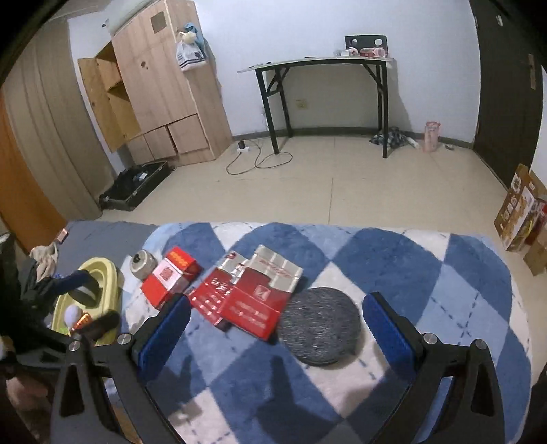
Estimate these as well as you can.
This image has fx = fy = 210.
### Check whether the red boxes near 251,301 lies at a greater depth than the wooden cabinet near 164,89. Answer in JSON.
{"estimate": false}

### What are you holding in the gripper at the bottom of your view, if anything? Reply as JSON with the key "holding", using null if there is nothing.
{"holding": null}

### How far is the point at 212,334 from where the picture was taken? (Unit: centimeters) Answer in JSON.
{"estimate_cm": 21.6}

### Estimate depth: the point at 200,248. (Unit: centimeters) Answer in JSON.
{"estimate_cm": 31.1}

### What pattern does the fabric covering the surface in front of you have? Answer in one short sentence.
It has a blue and white checkered pattern.

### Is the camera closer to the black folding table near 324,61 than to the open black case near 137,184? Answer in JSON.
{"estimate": true}

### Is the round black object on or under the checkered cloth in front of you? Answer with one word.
On

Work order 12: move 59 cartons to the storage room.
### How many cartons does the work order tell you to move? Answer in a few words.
59 cartons

